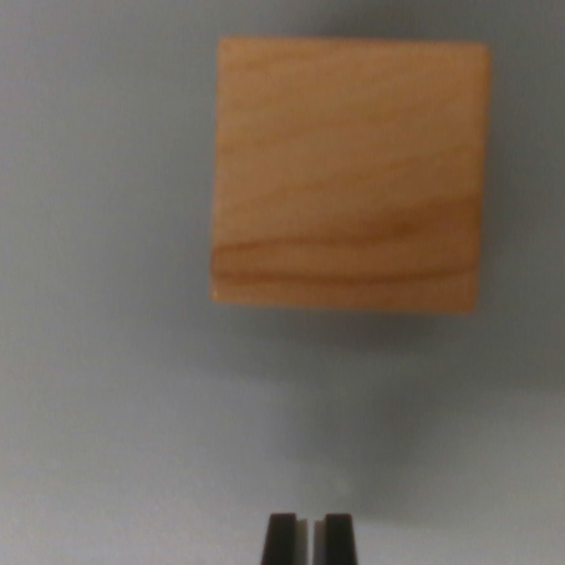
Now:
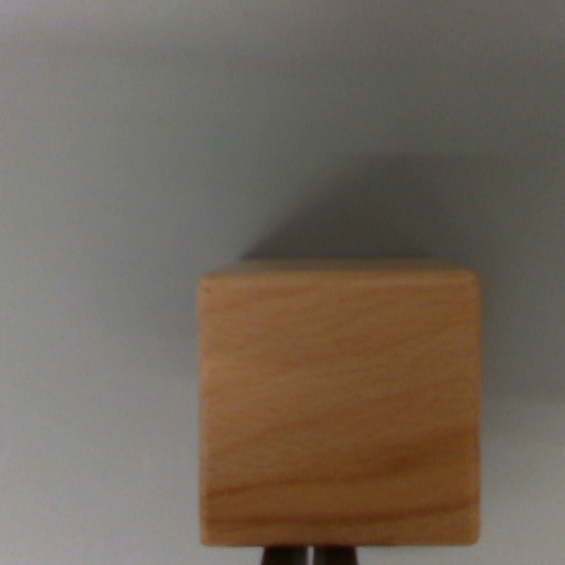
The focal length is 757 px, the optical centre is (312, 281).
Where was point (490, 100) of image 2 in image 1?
out of view
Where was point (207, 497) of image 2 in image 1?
moved
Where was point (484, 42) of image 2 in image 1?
out of view
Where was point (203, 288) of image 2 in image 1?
moved
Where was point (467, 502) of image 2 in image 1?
moved
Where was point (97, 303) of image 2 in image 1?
out of view
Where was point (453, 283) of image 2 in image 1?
moved
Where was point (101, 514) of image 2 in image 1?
[105, 129]
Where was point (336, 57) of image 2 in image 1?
out of view
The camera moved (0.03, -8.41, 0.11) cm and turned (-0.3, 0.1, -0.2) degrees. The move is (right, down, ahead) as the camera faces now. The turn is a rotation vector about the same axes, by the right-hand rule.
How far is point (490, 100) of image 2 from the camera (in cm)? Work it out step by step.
Same point in image 1: out of view, so can't triangulate
Estimated depth ≈ 15.4 cm
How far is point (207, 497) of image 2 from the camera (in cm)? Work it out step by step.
Same point in image 1: it moved, so can't triangulate
Estimated depth ≈ 11.4 cm
